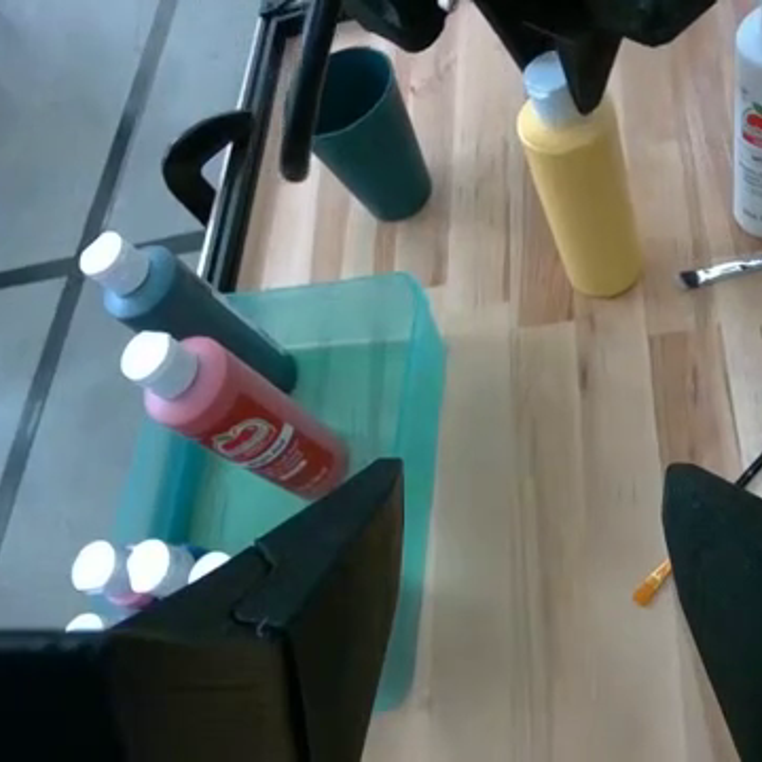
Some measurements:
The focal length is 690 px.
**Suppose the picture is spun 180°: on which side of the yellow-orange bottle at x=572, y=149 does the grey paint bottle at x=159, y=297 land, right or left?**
right

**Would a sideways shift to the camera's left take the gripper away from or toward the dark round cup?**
toward

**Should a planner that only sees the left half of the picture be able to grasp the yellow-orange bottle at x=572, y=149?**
no

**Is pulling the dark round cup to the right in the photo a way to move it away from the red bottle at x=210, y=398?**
yes

